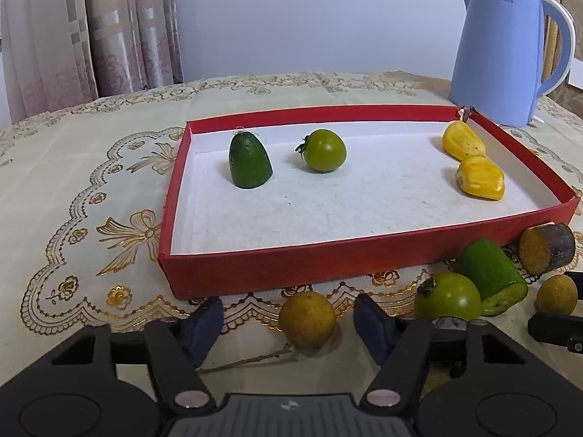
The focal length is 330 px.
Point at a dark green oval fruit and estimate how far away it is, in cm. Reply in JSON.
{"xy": [248, 160], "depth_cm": 24.3}
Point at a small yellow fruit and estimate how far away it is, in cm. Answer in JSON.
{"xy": [307, 315], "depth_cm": 14.3}
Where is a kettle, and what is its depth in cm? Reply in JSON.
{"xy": [498, 70], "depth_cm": 37.5}
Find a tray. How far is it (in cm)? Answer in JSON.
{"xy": [391, 209], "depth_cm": 23.4}
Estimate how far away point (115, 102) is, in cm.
47.5
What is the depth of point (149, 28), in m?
0.856
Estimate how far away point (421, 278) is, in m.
0.185
